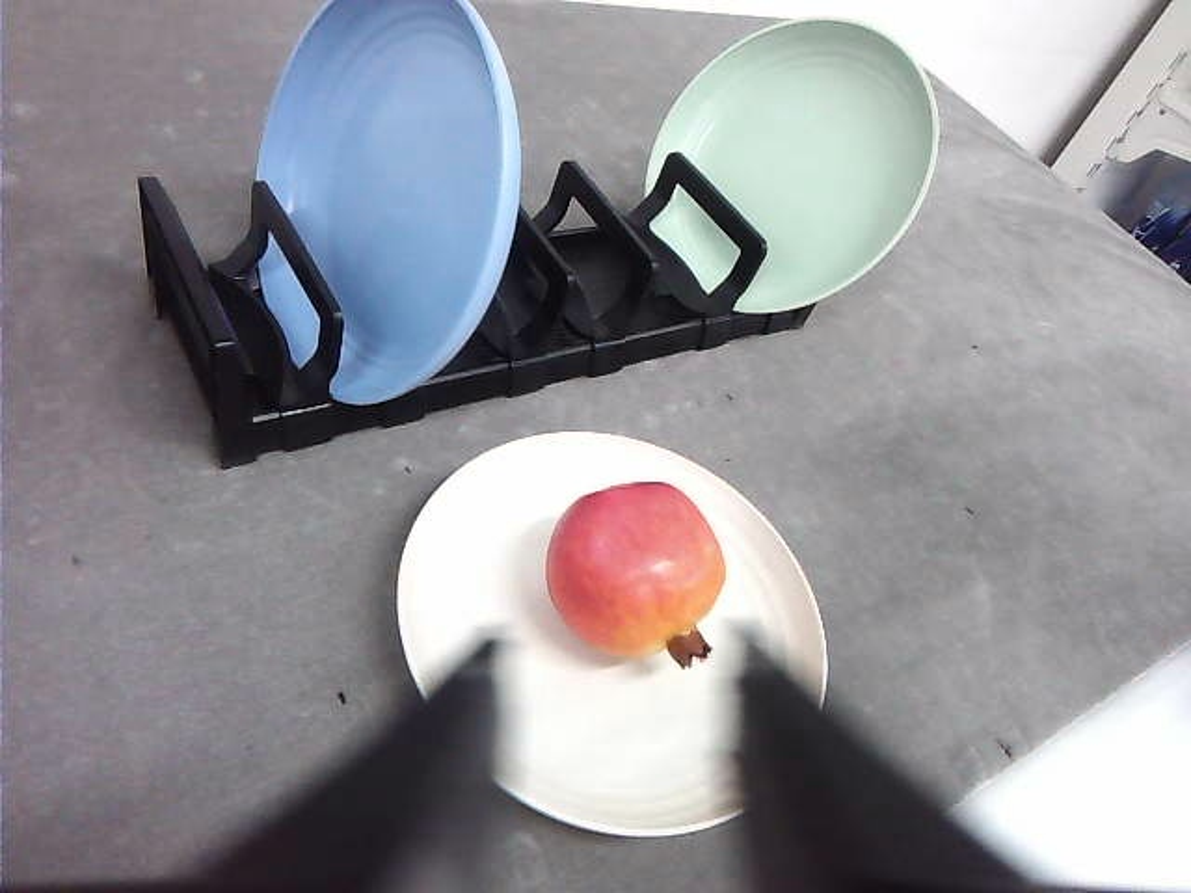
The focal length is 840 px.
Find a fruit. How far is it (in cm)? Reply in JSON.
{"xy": [635, 559], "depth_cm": 34.5}
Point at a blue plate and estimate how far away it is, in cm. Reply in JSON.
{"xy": [391, 147], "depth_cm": 42.3}
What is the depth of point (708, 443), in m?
0.510
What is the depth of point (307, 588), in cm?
37.4
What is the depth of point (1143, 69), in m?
1.475
